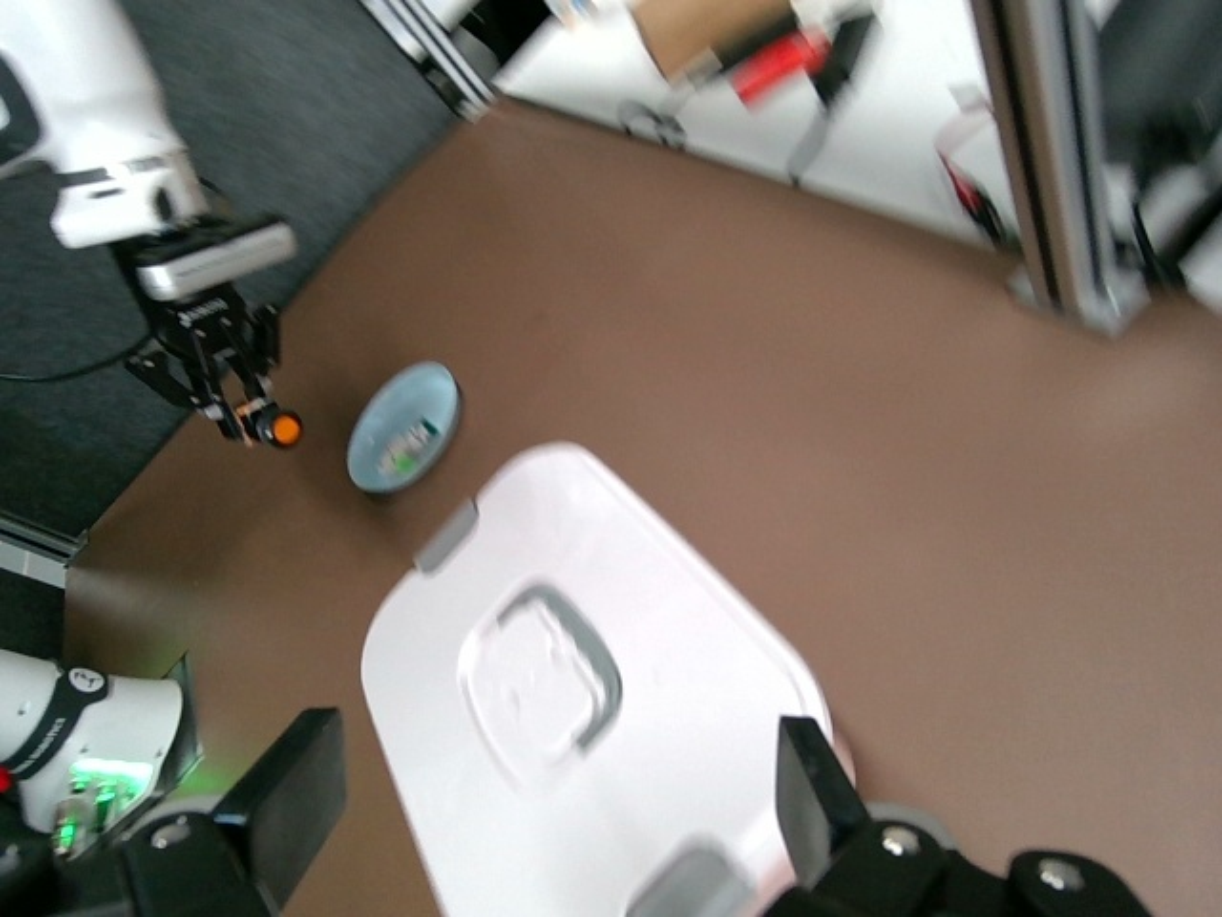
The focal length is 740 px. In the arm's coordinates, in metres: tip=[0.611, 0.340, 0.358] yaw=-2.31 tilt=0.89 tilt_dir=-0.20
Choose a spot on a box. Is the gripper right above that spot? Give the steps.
Box: at (688, 652)
Going straight down, the gripper lands at: (944, 873)
Error right in the image ~ -0.074 m
Error up in the image ~ 0.100 m
Image right, in the arm's axes = (cos(yaw), sin(yaw)) = (cos(-2.31), sin(-2.31)) = (-0.674, -0.739)
Image up, in the arm's axes = (-sin(yaw), cos(yaw)) = (0.739, -0.674)
Move = error right * image right + error up * image up = -0.074 * (-0.674, -0.739) + 0.100 * (0.739, -0.674) = (0.124, -0.013) m
Target = tip + move = (0.611, 0.340) + (0.124, -0.013) = (0.735, 0.327) m
Distance to move = sqrt(0.124**2 + (-0.013)**2) = 0.125 m
Lined up (within 0.02 m)? 0.125 >= 0.02, so no
